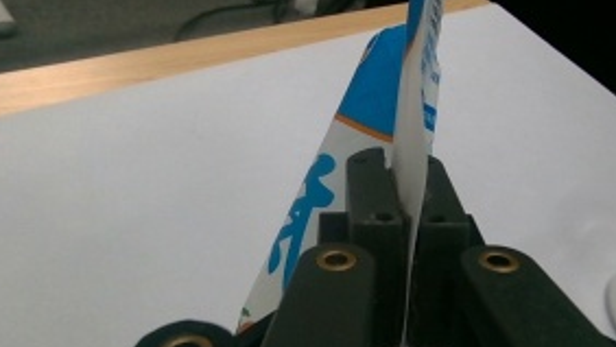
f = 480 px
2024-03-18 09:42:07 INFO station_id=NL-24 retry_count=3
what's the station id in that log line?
The station id is NL-24.
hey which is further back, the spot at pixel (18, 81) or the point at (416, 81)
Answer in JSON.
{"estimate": "spot at pixel (18, 81)"}
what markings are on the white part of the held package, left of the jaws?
blue lettering or a blue design
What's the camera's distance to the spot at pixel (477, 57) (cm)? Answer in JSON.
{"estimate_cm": 44.6}
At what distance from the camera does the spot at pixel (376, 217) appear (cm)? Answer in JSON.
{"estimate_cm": 8.7}
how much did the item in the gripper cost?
can't tell from the photo
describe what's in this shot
A dark gripper is pinching a white and blue printed package or wrapper with an orange stripe, over a white surface with a wooden edge.
